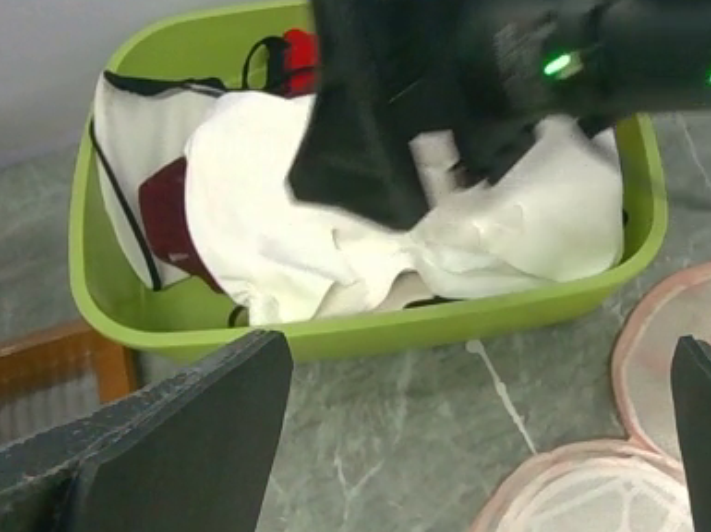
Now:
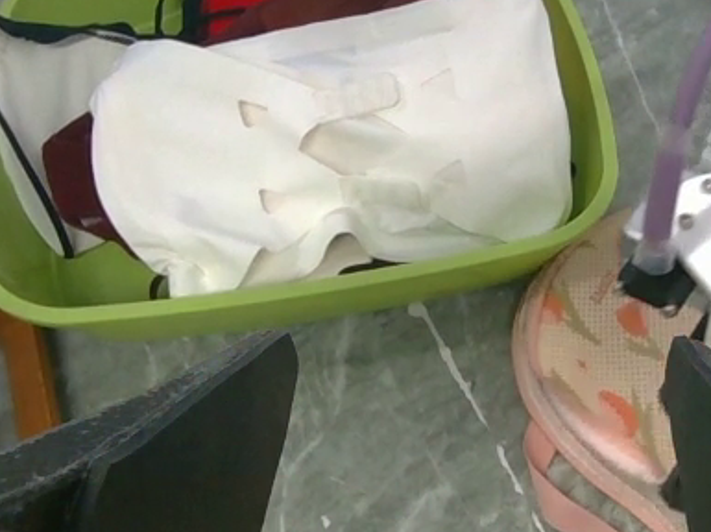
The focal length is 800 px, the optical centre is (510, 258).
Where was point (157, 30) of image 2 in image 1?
[244, 84]
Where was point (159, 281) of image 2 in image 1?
[239, 311]
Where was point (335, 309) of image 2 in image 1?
[397, 342]
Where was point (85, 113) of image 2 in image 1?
[179, 158]
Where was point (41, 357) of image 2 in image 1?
[129, 380]
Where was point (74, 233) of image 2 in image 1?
[163, 267]
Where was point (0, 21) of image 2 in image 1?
[109, 75]
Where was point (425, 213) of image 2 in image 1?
[485, 254]
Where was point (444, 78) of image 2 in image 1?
hidden
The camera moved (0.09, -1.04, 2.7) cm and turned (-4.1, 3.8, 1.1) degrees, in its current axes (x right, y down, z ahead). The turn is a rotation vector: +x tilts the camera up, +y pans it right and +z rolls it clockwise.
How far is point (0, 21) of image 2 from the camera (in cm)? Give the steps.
In image 1: (109, 75)
Lens distortion: too large to triangulate
Depth by eye ~ 45.2 cm
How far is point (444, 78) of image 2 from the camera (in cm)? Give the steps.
In image 1: hidden, so can't triangulate
Depth by eye ~ 44.2 cm
